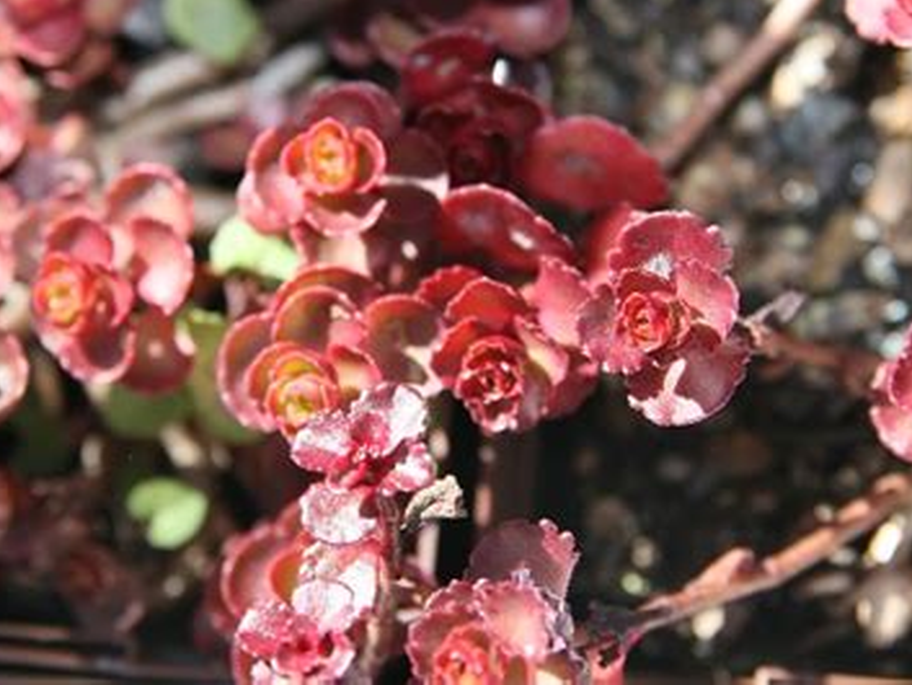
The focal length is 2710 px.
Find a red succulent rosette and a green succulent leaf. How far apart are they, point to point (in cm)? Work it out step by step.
Red succulent rosette: pixel (120, 283), depth ~ 30.3 cm
Green succulent leaf: pixel (207, 383), depth ~ 32.3 cm
Gap in the image plane ~ 1.5 cm
Depth gap = 32.3 - 30.3 = 2.0 cm
Distance = sqrt(gap in the image plane**2 + depth gap**2) = sqrt(1.5**2 + 2.0**2) = 2.5 cm
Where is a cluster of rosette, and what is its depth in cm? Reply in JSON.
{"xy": [474, 257], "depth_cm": 30.7}
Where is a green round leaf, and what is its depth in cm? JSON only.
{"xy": [210, 14], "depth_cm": 34.1}
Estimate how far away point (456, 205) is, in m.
0.297
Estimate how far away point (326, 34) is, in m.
0.343
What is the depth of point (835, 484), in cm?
33.1
